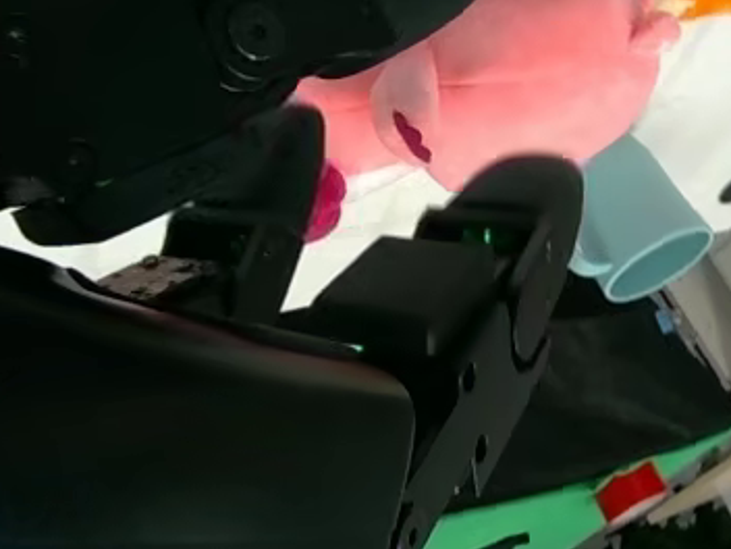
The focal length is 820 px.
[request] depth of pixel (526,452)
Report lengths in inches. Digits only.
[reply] 38.2
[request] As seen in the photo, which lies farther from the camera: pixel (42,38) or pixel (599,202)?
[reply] pixel (599,202)
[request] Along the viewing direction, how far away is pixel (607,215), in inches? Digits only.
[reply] 19.3
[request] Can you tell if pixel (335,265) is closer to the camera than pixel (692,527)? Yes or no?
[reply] yes
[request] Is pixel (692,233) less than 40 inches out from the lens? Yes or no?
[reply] yes
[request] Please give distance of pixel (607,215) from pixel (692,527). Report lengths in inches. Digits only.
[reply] 180.0
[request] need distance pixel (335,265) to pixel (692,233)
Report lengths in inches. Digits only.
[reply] 9.2
